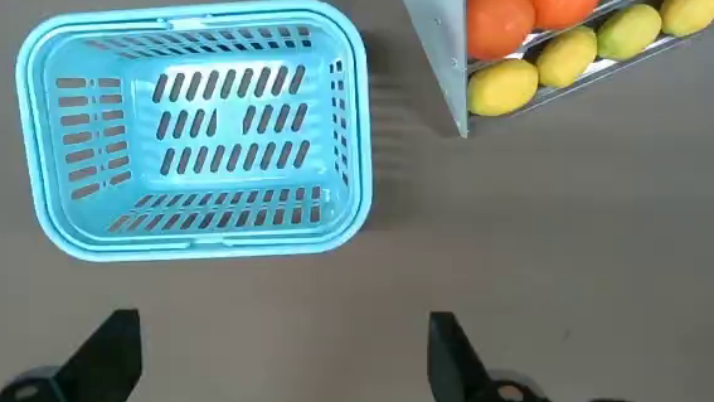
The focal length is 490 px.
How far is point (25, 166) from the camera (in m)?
0.64
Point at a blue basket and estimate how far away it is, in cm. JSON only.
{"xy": [192, 131], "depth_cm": 62.9}
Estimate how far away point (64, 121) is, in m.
0.49
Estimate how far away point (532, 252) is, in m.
0.64
